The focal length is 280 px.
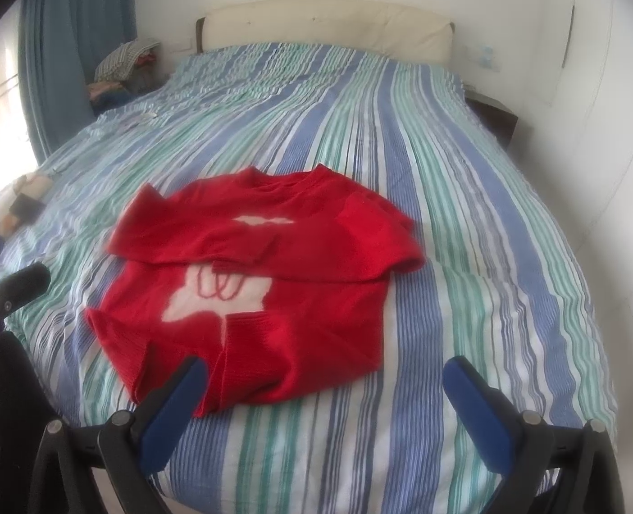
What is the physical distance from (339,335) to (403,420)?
4.14 inches

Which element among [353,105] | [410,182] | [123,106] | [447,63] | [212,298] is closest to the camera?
[212,298]

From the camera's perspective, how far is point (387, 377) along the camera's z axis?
0.795ft

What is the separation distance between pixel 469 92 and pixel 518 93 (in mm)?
465

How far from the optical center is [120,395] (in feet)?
0.692

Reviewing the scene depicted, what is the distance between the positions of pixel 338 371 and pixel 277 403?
6.6 centimetres

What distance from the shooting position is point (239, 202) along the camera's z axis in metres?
0.418

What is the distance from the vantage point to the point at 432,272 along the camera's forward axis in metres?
0.330

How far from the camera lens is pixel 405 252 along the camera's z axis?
0.287 m

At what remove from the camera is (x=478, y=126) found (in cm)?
77.3

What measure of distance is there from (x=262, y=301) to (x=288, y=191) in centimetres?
20.5

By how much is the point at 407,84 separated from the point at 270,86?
62.2 centimetres

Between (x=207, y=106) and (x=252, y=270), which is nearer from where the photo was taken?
(x=252, y=270)

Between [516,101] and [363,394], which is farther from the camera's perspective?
[516,101]

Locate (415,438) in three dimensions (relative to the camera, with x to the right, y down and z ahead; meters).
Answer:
(0.090, 0.165, 0.203)

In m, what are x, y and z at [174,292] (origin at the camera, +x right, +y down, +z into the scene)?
(-0.170, 0.040, 0.299)

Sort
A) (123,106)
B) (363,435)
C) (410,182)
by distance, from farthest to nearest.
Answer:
1. (123,106)
2. (410,182)
3. (363,435)

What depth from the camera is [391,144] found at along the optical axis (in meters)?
0.568

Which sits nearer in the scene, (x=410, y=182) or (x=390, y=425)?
(x=390, y=425)

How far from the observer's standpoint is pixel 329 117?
68.3 centimetres

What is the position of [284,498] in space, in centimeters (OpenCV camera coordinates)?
(-3.1, 21.3, 17.6)

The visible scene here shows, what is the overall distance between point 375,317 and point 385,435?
123mm

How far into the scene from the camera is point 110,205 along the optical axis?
0.433m
